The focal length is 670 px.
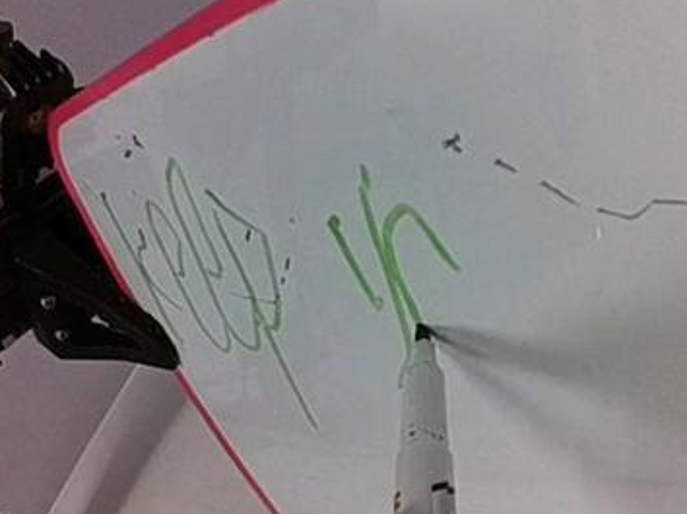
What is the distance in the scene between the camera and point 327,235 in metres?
0.150

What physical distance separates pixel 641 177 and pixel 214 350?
164 millimetres

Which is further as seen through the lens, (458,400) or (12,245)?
(12,245)

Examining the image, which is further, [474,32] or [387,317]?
[387,317]

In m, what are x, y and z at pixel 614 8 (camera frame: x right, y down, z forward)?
(0.036, -0.034, 0.081)

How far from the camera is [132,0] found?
26.30 inches

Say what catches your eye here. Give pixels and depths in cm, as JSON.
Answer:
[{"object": "white marker", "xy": [425, 478], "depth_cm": 10.8}]

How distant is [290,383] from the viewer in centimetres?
20.3

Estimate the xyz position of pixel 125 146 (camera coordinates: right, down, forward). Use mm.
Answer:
(-66, -32, 193)

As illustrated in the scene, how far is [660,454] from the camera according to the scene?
0.425 feet

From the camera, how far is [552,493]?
0.161 m

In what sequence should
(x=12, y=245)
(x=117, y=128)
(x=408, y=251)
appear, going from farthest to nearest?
(x=12, y=245) > (x=117, y=128) > (x=408, y=251)

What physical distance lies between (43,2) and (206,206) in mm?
574

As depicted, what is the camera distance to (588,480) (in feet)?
0.489

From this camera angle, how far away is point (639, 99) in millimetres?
89

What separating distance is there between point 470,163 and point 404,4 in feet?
0.100

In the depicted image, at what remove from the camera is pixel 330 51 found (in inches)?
4.67
